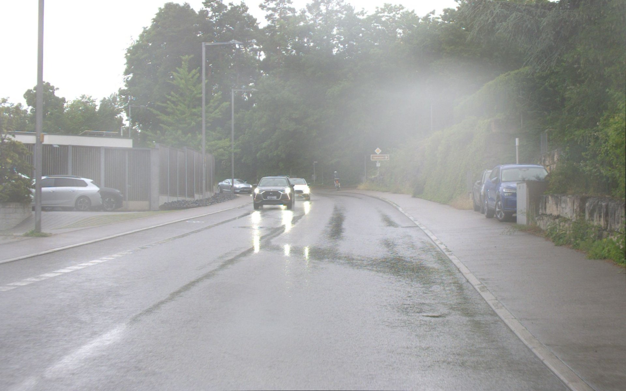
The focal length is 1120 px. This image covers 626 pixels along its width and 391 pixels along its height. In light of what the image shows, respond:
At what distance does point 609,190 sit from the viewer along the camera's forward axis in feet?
77.0

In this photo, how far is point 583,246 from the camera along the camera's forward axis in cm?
2102

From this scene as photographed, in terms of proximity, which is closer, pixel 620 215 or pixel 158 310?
pixel 158 310

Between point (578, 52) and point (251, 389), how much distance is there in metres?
21.7

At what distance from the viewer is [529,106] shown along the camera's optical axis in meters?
45.3

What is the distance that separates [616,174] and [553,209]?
18.4ft

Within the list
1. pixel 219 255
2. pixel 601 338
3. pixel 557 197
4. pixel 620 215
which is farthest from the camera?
pixel 557 197

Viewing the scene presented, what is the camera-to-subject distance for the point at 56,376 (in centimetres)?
863

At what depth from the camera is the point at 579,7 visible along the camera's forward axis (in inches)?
1050

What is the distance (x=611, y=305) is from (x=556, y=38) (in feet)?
53.7

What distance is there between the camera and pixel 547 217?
1112 inches

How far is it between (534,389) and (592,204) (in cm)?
1459

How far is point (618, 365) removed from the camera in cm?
907

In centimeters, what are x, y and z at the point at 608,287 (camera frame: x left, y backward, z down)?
(-392, -1469, 126)

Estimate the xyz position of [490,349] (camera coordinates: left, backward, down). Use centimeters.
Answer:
(-162, -1005, 142)

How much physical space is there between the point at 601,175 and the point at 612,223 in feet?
12.3

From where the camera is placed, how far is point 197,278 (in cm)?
1646

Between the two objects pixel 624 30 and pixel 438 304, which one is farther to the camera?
pixel 624 30

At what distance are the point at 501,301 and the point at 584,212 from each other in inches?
374

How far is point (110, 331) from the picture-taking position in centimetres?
1093

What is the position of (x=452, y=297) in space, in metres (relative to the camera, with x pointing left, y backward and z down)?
(-1.83, -14.50, 1.36)

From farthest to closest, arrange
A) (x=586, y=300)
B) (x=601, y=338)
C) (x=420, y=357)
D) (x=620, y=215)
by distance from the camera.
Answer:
(x=620, y=215) → (x=586, y=300) → (x=601, y=338) → (x=420, y=357)

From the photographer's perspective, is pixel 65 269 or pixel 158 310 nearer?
pixel 158 310
